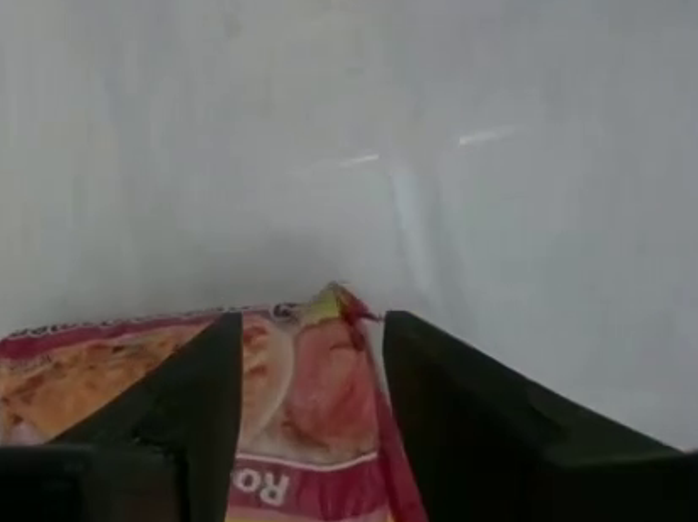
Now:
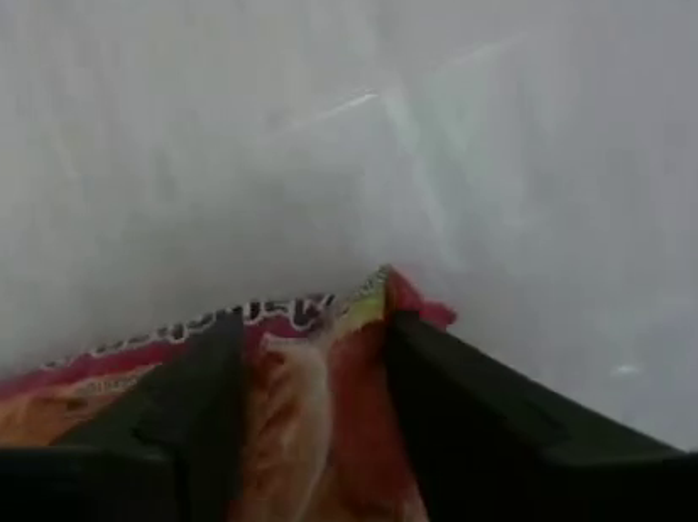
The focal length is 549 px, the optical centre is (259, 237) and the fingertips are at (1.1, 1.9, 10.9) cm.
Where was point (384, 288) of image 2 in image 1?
[334, 296]
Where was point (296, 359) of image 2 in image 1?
[273, 334]
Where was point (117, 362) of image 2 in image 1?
[148, 325]
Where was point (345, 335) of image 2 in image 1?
[308, 325]
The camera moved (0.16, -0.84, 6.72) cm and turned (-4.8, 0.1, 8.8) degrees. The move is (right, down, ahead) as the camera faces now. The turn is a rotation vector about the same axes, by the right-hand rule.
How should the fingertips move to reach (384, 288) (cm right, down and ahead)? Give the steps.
Match in image 1: (334, 296)
Lens distortion: small
Corrected for the turn = (334, 296) rotated by (4.8, -0.1, -8.8) degrees = (337, 238)
Shift in y = 238 - 288 = -50 px
Pixels from centre = 238 - 237 = 1 px
Depth = (focal length × move down - pixels from centre × move ahead) / shift = (549 × (-0.84) - 1 × 6.72) / (-50) = (-461.16 - 6.72) / (-50) = -467.88 / (-50) = 9.4 cm
Right of the camera = (x - centre x) × depth / focal length = (384 - 259) × 9.4 / 549 = 2.1 cm
Down from the camera = (y - centre y) × depth / focal length = (288 - 237) × 9.4 / 549 = 0.9 cm
Offset = (right, down, depth) - fingertips = (2.1, 0.9, 9.4) - (1.1, 1.9, 10.9) = (1.0, -1.0, -1.5) cm
Between the fingers? maybe
